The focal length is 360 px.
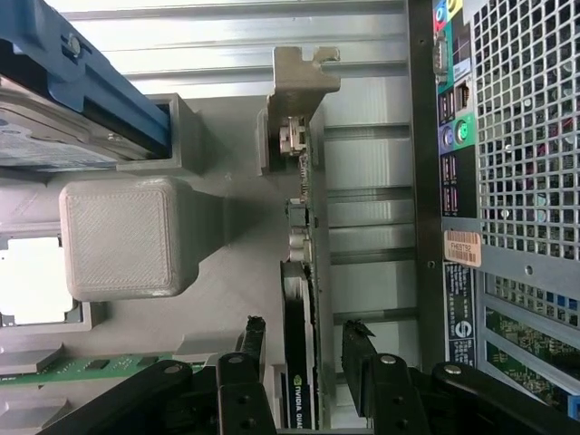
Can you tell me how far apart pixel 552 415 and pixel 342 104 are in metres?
0.192

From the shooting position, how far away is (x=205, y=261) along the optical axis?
0.223m

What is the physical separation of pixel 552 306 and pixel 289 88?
0.436ft

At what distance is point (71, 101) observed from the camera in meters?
0.098

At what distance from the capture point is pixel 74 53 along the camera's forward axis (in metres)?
0.096

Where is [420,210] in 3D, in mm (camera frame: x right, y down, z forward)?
(79, -7, 214)

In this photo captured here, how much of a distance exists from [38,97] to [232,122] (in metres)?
0.138

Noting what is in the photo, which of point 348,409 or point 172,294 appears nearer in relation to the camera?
point 172,294

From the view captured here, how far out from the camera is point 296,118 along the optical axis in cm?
14.0

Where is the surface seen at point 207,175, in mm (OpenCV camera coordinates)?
(-51, -29, 220)

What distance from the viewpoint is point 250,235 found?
223mm

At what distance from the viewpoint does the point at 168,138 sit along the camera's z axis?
0.593ft

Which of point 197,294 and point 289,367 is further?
point 197,294

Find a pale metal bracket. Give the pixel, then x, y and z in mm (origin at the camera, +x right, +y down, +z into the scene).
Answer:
(298,82), at (3, -39, 101)

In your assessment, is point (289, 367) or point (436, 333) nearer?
point (289, 367)

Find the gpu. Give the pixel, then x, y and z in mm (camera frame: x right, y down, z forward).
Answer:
(298, 273), at (4, 22, 153)

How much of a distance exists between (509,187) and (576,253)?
0.143 feet

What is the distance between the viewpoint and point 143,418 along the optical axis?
8.3cm

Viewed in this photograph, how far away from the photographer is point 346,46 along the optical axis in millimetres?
226
